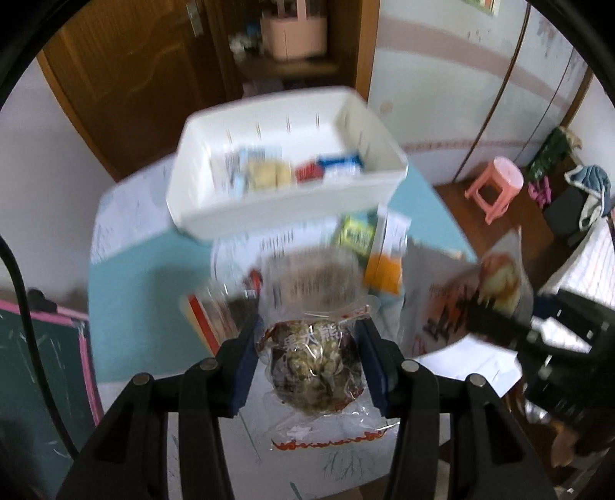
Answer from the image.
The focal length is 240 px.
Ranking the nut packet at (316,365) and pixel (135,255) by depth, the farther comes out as pixel (135,255).
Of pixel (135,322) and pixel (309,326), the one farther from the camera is pixel (135,322).
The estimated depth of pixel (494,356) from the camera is 24 centimeters.
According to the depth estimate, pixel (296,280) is 27 centimeters from the camera.
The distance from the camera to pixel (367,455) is 21 centimeters.
